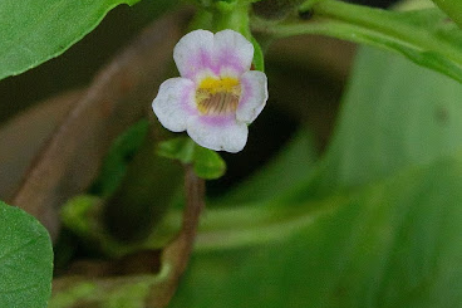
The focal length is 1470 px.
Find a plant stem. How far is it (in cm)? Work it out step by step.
Pixel: (247, 224)
Edges: (147, 242), (345, 199)
Apparent span = sqrt((345 - 147)^2 + (242 - 199)^2) = 203 px
Physical span ≈ 2.5 cm
Depth = focal length * physical span / apparent span = 1470 * 2.5 / 203 = 18.1 cm
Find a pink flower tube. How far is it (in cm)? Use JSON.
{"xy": [212, 89], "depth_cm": 11.4}
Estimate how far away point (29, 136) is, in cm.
16.7
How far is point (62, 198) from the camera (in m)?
0.147
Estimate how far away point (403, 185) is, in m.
0.168
